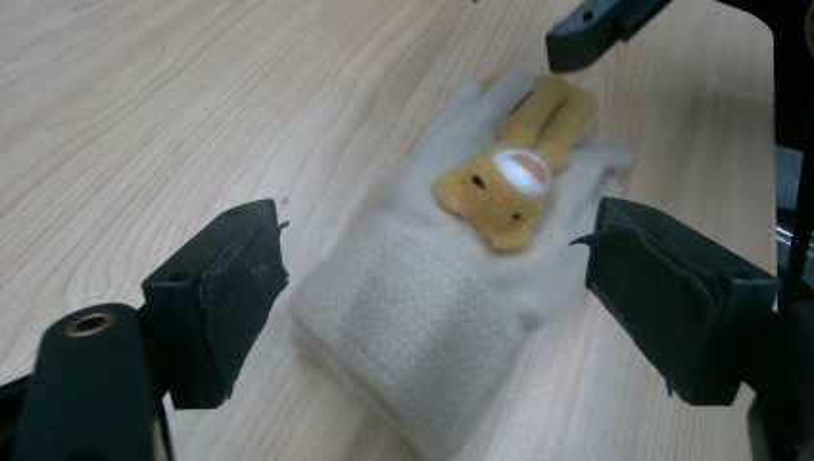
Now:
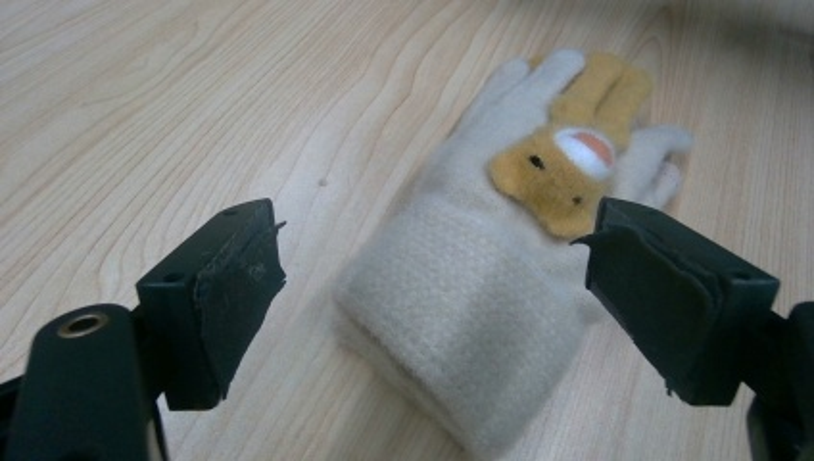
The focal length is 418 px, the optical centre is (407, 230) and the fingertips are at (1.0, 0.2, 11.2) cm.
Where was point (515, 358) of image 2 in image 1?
[458, 364]
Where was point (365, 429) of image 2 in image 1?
[325, 435]
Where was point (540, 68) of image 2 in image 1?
[491, 89]
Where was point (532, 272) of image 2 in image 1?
[475, 284]
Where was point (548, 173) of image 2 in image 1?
[488, 192]
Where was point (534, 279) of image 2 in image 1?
[476, 290]
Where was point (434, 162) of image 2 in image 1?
[388, 181]
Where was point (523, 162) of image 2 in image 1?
[466, 182]
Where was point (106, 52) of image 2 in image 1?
[72, 75]
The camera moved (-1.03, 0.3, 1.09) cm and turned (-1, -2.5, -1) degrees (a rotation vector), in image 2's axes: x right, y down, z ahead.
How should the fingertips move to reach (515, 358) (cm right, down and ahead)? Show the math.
Same point in image 1: (458, 364)
Lens distortion: small
Corrected for the turn = (458, 364) rotated by (1, 2.5, 1) degrees = (474, 358)
Shift in x = 474 - 515 = -41 px
Pixels from centre = 474 - 407 = 67 px
Depth = (focal length * move right - pixels from centre * move ahead) / shift = (418 * (-1.03) - 67 * 1.09) / (-41) = (-430.54 - 73.03) / (-41) = -503.57 / (-41) = 12.3 cm
Right of the camera = (x - centre x) * depth / focal length = (515 - 407) * 12.3 / 418 = 3.2 cm
Down from the camera = (y - centre y) * depth / focal length = (358 - 230) * 12.3 / 418 = 3.8 cm
From the fingertips = (right, down, depth) - fingertips = (3.2, 3.8, 12.3) - (1.0, 0.2, 11.2) = (2.2, 3.6, 1.1) cm
Is that point where the fingertips would close? no
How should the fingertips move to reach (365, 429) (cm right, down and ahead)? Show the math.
Same point in image 1: (325, 435)
Lens distortion: small
Corrected for the turn = (325, 435) rotated by (1, 2.5, 1) degrees = (341, 423)
Shift in x = 341 - 365 = -24 px
Pixels from centre = 341 - 407 = -66 px
Depth = (focal length * move right - pixels from centre * move ahead) / shift = (418 * (-1.03) - (-66) * 1.09) / (-24) = (-430.54 - (-71.94)) / (-24) = -358.6 / (-24) = 14.9 cm
Right of the camera = (x - centre x) * depth / focal length = (365 - 407) * 14.9 / 418 = -1.5 cm
Down from the camera = (y - centre y) * depth / focal length = (429 - 230) * 14.9 / 418 = 7.1 cm
From the fingertips = (right, down, depth) - fingertips = (-1.5, 7.1, 14.9) - (1.0, 0.2, 11.2) = (-2.5, 6.9, 3.7) cm
Is that point where the fingertips would close? no
